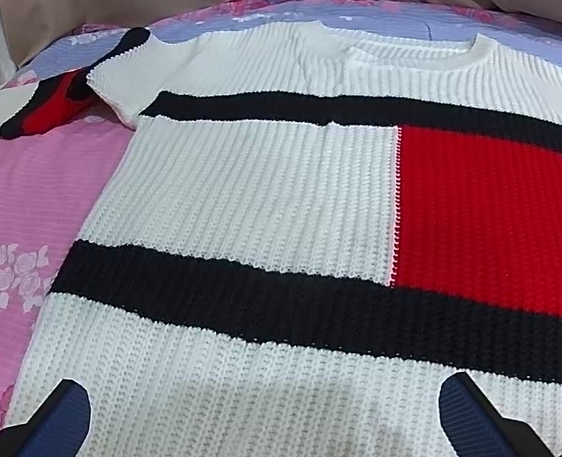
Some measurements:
sensor-to-point at x=291, y=275 distance (inches)	9.8
camera-to-small knitted sweater @ x=263, y=191 distance (inches)	11.7
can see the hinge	No.
